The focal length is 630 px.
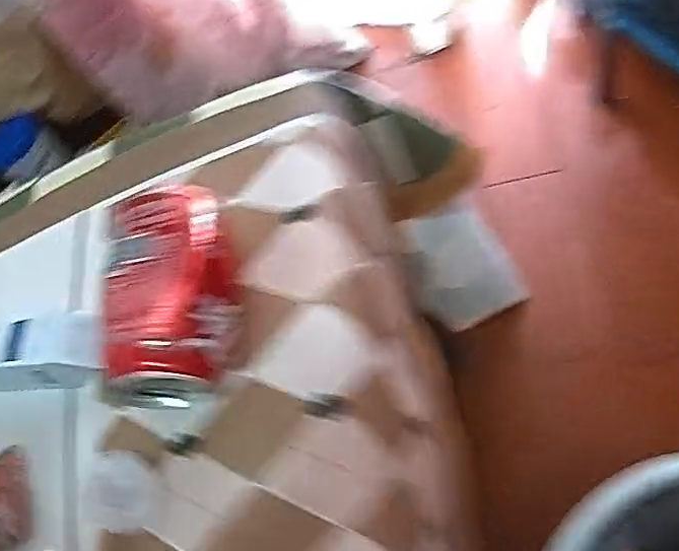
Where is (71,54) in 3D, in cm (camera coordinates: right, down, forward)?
(-42.5, -37.1, 90.6)

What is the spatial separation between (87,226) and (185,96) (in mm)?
668

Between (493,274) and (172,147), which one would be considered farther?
(493,274)

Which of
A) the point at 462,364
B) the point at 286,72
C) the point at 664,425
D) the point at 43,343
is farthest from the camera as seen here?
the point at 286,72

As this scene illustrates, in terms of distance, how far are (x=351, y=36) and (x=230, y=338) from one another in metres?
0.869

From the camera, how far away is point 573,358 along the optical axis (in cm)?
71.4

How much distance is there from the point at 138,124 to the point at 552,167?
696 mm

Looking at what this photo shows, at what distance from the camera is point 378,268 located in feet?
1.306

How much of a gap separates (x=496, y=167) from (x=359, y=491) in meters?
0.697

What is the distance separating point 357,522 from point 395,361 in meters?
0.116

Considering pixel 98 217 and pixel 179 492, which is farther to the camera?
pixel 98 217

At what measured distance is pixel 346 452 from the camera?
28.9 cm

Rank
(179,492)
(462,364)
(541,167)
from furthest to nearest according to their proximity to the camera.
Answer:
(541,167)
(462,364)
(179,492)

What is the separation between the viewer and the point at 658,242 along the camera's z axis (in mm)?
749

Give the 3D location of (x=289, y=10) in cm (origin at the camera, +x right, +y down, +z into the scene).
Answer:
(-8.1, -44.3, 97.5)

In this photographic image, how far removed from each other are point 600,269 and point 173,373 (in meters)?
0.627

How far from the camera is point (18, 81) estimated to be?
1.050 metres

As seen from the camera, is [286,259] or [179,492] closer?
[179,492]

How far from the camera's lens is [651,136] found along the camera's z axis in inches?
32.69

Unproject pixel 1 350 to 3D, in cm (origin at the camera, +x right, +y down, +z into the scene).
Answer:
(-21.6, 4.1, 35.8)

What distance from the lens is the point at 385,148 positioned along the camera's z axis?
51.2cm

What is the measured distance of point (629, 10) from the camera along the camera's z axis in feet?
2.567

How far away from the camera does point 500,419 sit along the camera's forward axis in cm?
70.7
